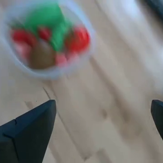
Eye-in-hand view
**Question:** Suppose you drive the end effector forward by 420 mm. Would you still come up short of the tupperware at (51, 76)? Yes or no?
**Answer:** no

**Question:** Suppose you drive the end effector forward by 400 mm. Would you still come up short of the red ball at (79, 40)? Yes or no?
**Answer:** no

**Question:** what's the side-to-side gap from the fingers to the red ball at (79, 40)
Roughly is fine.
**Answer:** left by 41 mm

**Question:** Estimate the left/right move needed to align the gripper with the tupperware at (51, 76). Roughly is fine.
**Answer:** left by 100 mm

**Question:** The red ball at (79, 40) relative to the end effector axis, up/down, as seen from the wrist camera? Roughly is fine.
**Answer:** up by 30 mm

